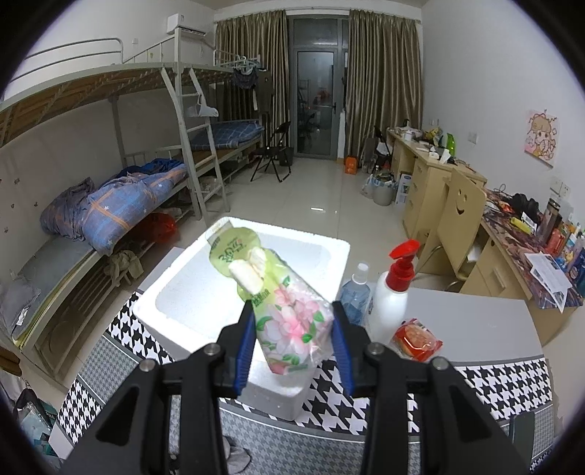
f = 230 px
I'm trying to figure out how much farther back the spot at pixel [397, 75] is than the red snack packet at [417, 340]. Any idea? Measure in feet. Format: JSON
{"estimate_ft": 6.6}

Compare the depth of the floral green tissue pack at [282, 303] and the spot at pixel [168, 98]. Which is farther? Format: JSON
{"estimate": "spot at pixel [168, 98]"}

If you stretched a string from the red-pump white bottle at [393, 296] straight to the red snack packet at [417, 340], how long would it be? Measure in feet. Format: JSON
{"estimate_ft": 0.5}

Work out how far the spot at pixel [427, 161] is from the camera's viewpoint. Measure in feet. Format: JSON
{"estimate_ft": 4.3}

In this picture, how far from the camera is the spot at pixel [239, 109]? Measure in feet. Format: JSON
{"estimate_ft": 10.4}

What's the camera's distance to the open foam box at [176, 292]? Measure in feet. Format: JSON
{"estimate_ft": 0.7}

